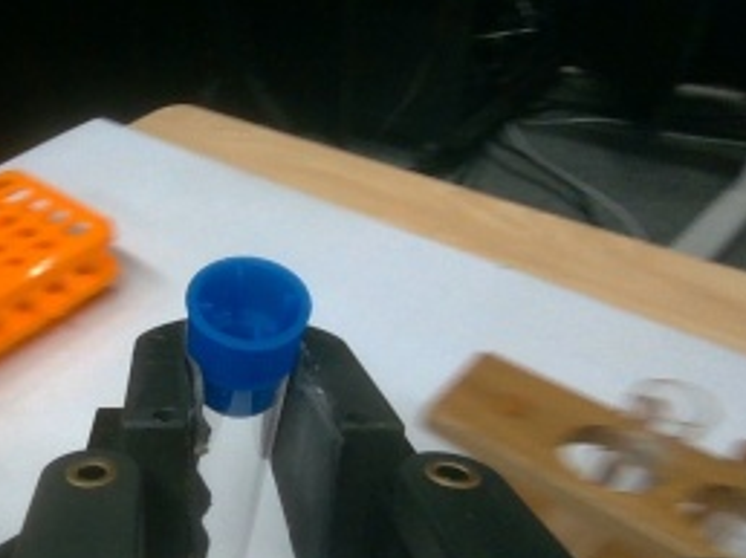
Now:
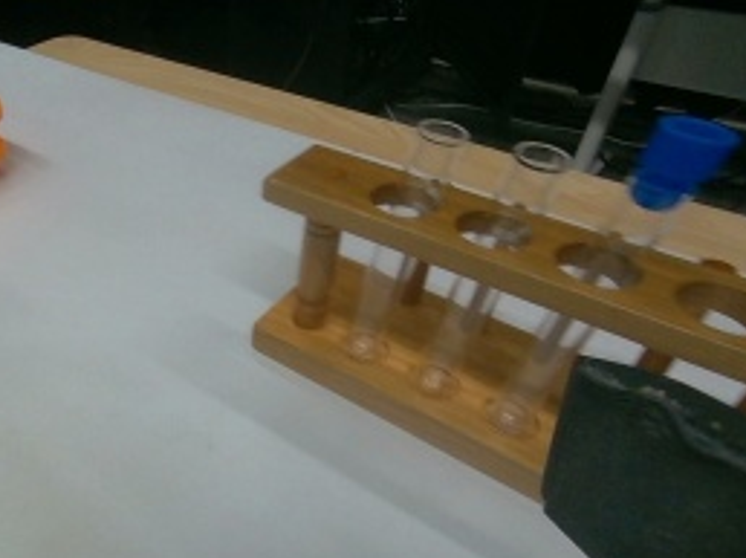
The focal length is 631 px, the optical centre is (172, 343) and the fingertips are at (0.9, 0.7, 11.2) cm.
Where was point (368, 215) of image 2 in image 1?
[562, 483]
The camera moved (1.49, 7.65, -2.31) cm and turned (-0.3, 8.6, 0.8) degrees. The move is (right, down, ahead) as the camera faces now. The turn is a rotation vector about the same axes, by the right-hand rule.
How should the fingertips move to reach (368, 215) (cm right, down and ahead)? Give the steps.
In image 1: (562, 483)
Lens distortion: small
With the camera's turn undone = (562, 483) rotated by (0.3, -8.6, -0.8) degrees = (443, 465)
Shift in y = 465 - 215 = 250 px
Pixels from centre = 465 - 343 = 122 px
Depth = (focal length * move down - pixels from centre * move ahead) / shift = (631 * 7.65 - 122 * (-2.31)) / 250 = (4827.15 - (-281.82)) / 250 = 5108.97 / 250 = 20.4 cm
Right of the camera = (x - centre x) * depth / focal length = (368 - 172) * 20.4 / 631 = 6.3 cm
Down from the camera = (y - centre y) * depth / focal length = (215 - 343) * 20.4 / 631 = -4.1 cm
Offset = (right, down, depth) - fingertips = (6.3, -4.1, 20.4) - (0.9, 0.7, 11.2) = (5.4, -4.8, 9.2) cm
Would the fingertips close on that exact spot? no
